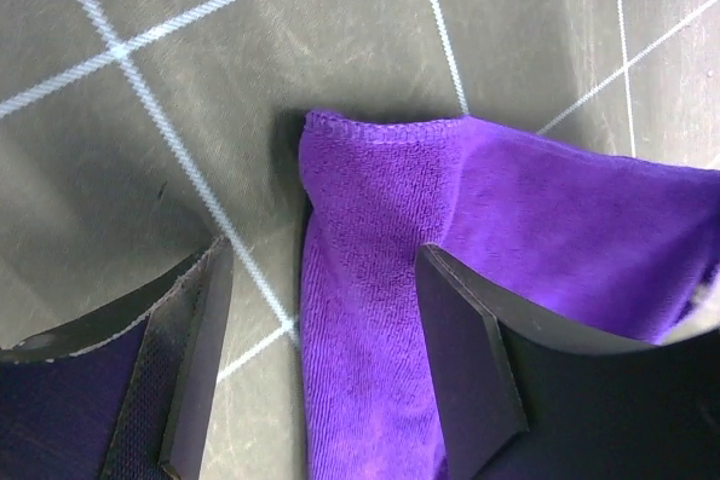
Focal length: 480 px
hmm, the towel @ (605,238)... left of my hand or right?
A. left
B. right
B
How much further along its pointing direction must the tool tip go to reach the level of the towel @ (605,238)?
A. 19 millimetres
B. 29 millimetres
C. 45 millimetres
C
